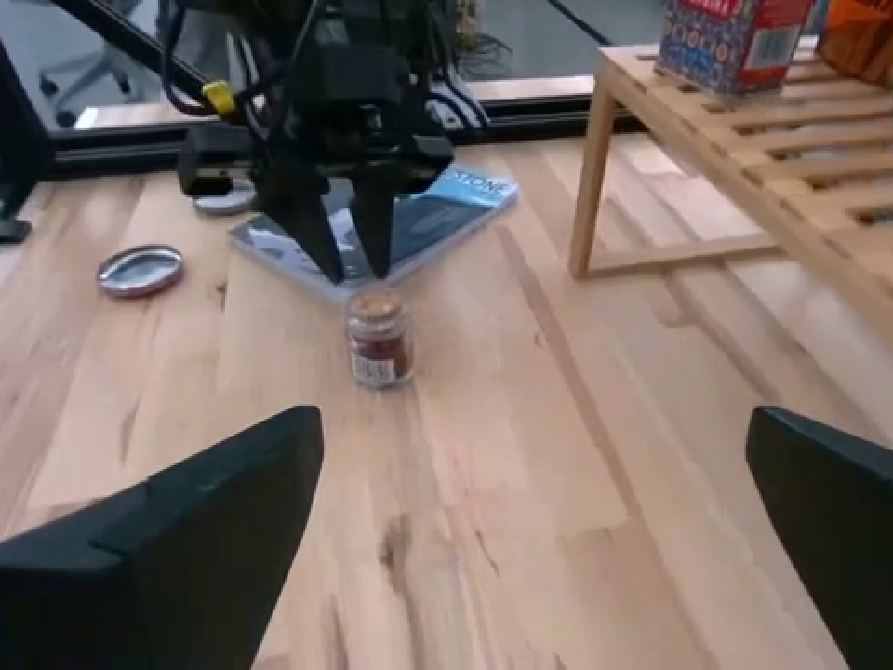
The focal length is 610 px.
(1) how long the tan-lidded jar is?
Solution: Roughly 6 cm.
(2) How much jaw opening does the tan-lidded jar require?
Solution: About 4 cm across.
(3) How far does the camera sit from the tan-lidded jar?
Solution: That's 35 cm.
